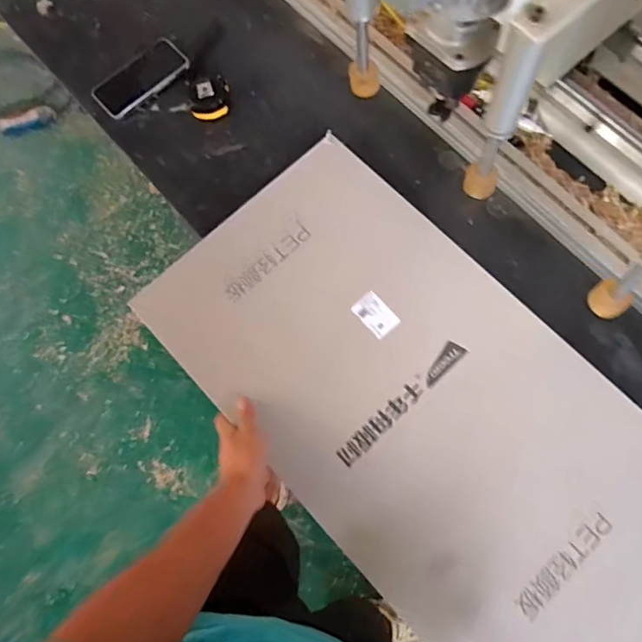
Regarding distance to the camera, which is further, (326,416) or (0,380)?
(0,380)

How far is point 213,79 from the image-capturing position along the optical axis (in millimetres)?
794

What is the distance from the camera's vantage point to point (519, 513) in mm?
565

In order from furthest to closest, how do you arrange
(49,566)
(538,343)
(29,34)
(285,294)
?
(49,566), (29,34), (285,294), (538,343)

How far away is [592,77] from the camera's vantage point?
71.5cm

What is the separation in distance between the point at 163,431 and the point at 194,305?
0.923m

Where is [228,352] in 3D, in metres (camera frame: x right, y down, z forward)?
(-0.122, 0.043, 0.664)

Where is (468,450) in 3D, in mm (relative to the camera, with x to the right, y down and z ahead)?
(189, 165, 598)

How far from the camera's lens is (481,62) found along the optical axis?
54.3 cm

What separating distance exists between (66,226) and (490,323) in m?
1.658

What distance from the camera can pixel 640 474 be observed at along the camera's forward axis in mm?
550

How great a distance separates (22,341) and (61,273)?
9.34 inches

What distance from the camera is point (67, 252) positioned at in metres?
1.624

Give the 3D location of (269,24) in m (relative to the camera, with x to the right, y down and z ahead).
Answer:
(-0.083, -0.502, 0.851)

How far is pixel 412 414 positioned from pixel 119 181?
146.9 cm

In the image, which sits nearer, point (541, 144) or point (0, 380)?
point (541, 144)

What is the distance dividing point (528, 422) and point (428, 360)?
0.147m

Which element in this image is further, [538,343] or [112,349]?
[112,349]

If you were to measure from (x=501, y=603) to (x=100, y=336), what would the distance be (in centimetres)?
141.7

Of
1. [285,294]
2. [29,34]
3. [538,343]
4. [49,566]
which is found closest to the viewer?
[538,343]

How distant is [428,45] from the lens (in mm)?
539

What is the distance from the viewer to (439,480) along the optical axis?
596mm

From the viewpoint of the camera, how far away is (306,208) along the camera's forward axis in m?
0.718
